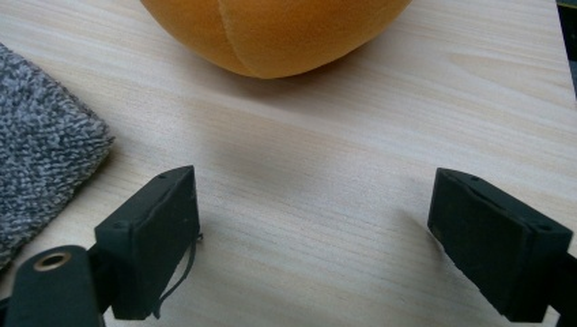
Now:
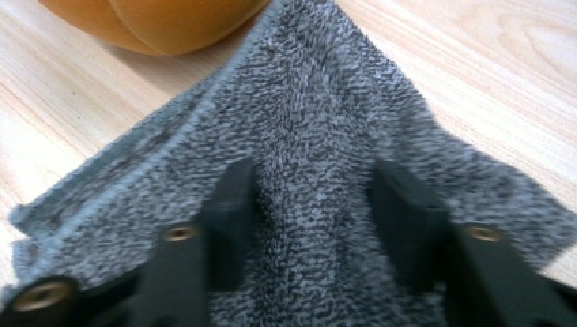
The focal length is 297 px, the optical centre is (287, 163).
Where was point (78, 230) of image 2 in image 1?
out of view
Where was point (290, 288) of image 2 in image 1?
out of view
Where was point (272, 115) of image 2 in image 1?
out of view
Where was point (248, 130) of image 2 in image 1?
out of view
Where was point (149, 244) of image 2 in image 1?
out of view
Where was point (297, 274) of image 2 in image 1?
out of view
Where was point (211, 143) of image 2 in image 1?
out of view
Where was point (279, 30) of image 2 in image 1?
out of view
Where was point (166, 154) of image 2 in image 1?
out of view
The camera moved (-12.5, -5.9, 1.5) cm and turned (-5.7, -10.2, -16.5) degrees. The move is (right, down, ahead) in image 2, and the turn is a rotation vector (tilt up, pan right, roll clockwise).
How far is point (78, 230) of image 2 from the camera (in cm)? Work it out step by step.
In image 1: out of view, so can't triangulate
Estimated depth ~ 8.9 cm
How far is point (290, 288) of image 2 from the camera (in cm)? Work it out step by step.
In image 1: out of view, so can't triangulate
Estimated depth ~ 8.4 cm
